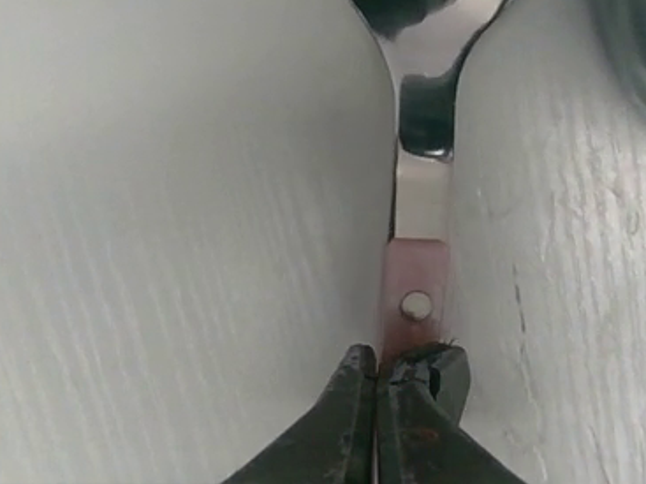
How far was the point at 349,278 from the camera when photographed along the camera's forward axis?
157mm

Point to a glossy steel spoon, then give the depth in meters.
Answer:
[423,139], 0.145 meters

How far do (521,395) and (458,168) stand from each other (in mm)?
50

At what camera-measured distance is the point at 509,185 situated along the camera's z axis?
148 millimetres

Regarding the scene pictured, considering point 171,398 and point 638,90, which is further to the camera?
point 171,398

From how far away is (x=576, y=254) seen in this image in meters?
0.148

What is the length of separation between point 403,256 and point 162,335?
0.057 meters

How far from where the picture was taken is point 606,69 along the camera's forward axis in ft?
0.461

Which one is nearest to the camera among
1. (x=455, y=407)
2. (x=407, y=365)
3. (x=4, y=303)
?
(x=407, y=365)

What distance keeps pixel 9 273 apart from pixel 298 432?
0.322ft

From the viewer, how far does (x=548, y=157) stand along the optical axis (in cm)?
14.6

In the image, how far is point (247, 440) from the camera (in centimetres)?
16.9

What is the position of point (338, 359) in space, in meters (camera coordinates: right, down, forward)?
(0.004, 0.025, 0.161)

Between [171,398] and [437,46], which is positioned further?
[171,398]

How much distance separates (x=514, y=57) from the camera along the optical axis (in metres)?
0.143

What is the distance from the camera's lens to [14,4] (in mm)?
158

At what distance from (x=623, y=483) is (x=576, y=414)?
19mm

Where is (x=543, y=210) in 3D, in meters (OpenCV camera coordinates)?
(0.044, -0.006, 0.148)
